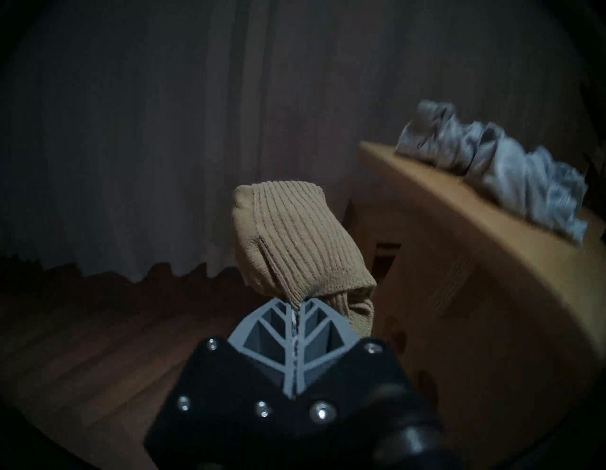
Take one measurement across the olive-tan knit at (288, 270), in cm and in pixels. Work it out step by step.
Real span ≈ 6.6 cm
Edge pixels: (256, 290), (348, 233)
Apparent span = √((348 - 256)² + (290 - 233)²) = 108 px
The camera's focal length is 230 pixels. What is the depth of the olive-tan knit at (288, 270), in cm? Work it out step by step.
Depth = focal length · real span / apparent span = 230 · 6.6 / 108 = 14.1 cm
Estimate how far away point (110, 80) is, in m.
0.570
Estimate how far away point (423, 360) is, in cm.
25.5
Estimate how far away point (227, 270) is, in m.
1.101
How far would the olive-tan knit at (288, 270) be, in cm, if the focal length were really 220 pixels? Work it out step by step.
Depth = focal length · real span / apparent span = 220 · 6.6 / 108 = 13.4 cm
